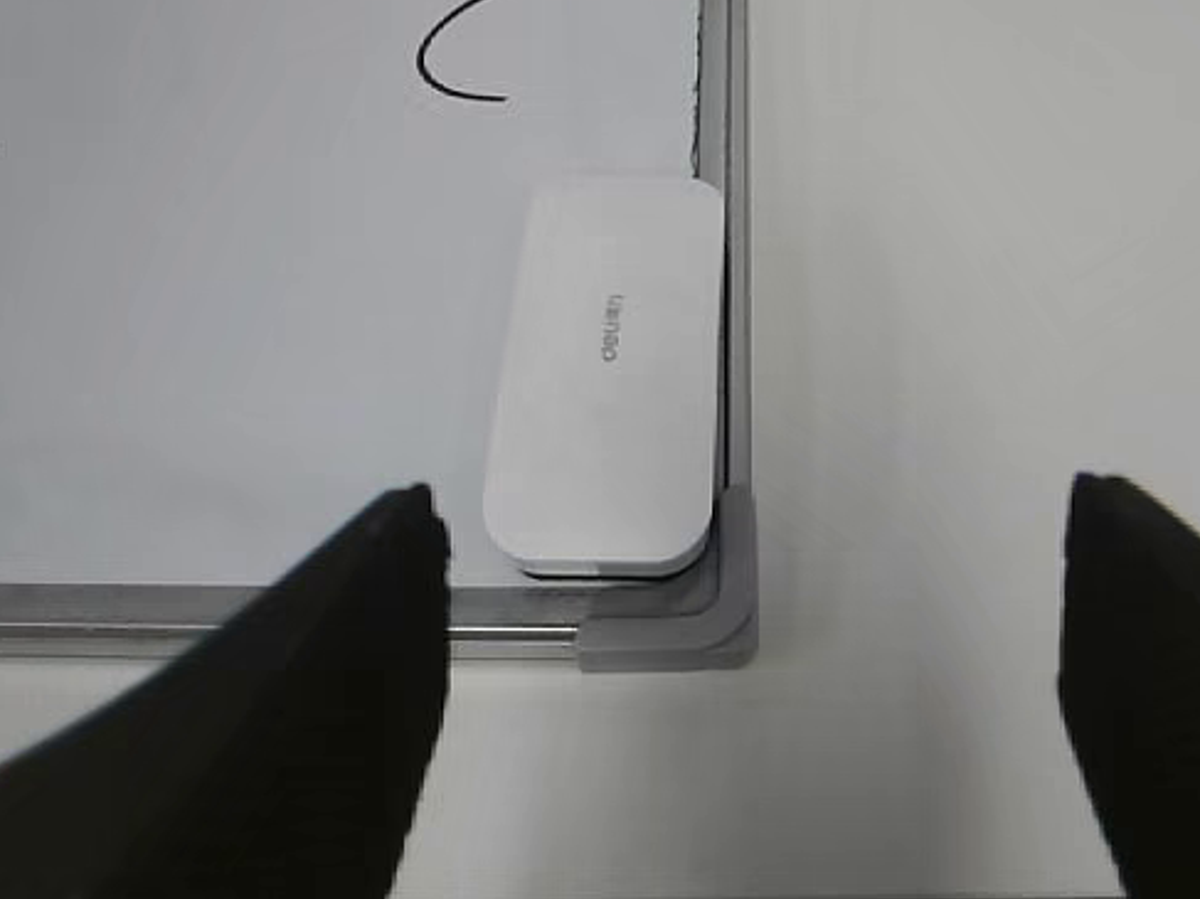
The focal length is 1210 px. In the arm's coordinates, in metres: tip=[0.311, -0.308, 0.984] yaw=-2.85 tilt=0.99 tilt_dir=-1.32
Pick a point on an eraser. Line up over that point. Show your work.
Eraser: at (604, 378)
Going straight down, the gripper lands at: (694, 877)
Offset right in the image ≈ -0.028 m
Offset up in the image ≈ 0.125 m
Image right, in the arm's axes = (cos(yaw), sin(yaw)) = (cos(-2.85), sin(-2.85)) = (-0.958, -0.287)
Image up, in the arm's axes = (-sin(yaw), cos(yaw)) = (0.287, -0.958)
Move = offset right * image right + offset up * image up = -0.028 * (-0.958, -0.287) + 0.125 * (0.287, -0.958) = (0.063, -0.112) m
Target = tip + move = (0.311, -0.308) + (0.063, -0.112) = (0.374, -0.420) m
Distance to move = sqrt(0.063^2 + (-0.112)^2) = 0.129 m
Lined up before the move (within 0.02 m)? 0.129 >= 0.02, so no
